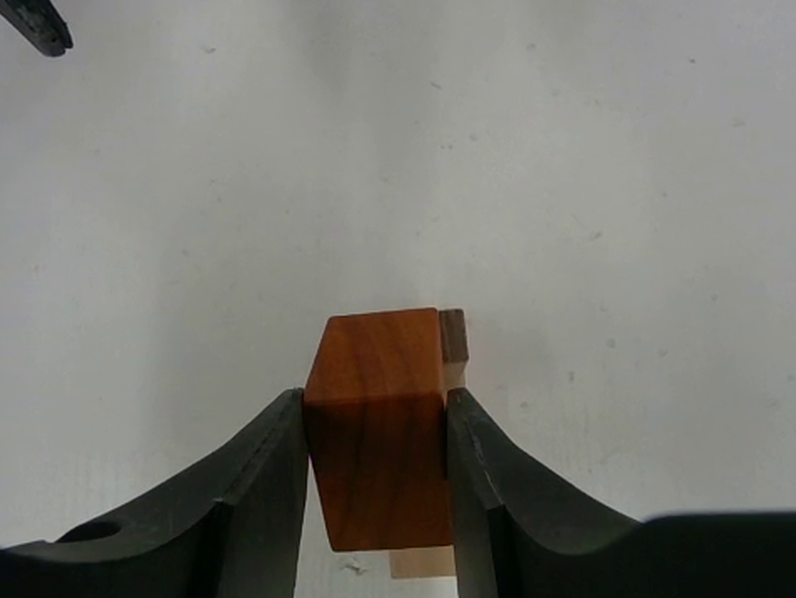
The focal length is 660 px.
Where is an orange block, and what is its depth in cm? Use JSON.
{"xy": [374, 386], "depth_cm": 13.9}
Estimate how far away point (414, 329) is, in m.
0.161
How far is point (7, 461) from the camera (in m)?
0.241
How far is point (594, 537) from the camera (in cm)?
6.9
